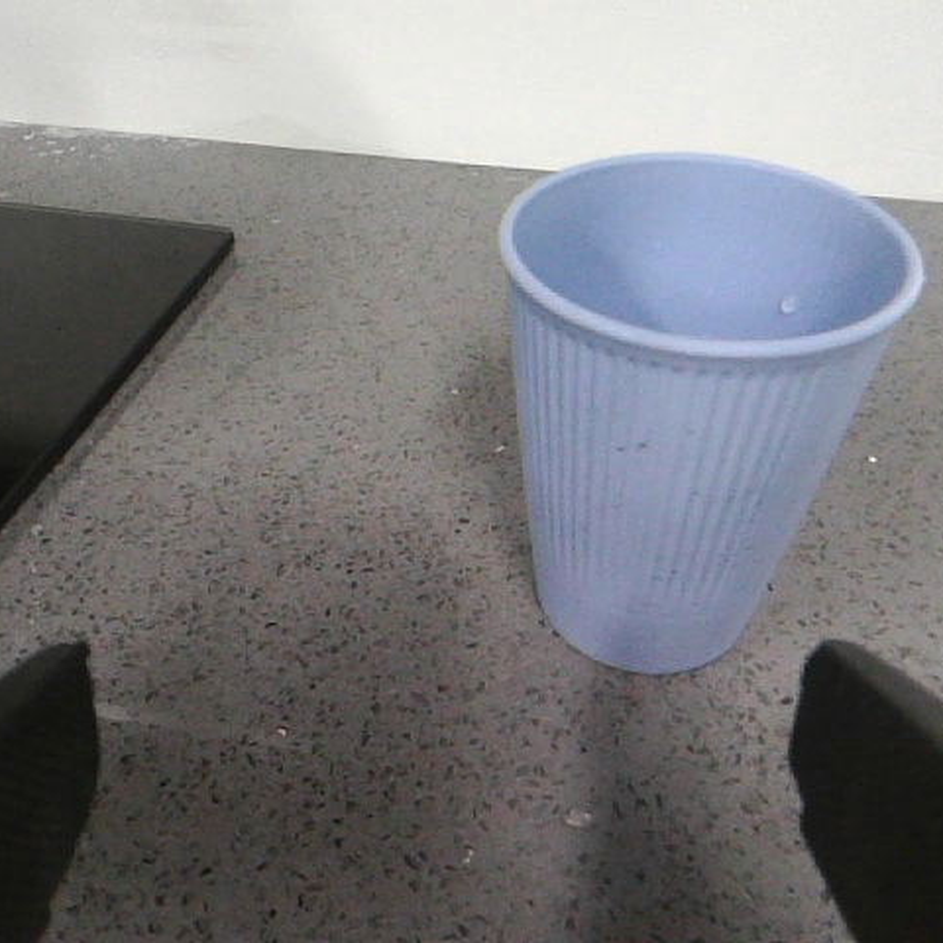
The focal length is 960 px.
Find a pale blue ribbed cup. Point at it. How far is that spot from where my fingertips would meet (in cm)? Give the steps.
Where the fingertips would meet: pixel (472, 714), depth ~ 11.7 cm
Pale blue ribbed cup: pixel (710, 305), depth ~ 23.5 cm
Forward = object depth - fingertip depth = 23.5 - 11.7 = 11.8 cm
Right of the fingertips ~ 6.1 cm
Down from the fingertips ~ -6.7 cm
Total distance = sqrt(forward**2 + right**2 + down**2) = sqrt(11.8**2 + 6.1**2 + (-6.7)**2) = 14.9 cm
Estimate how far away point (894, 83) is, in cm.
41.4
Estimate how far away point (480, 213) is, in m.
0.438
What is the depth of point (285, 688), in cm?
24.0
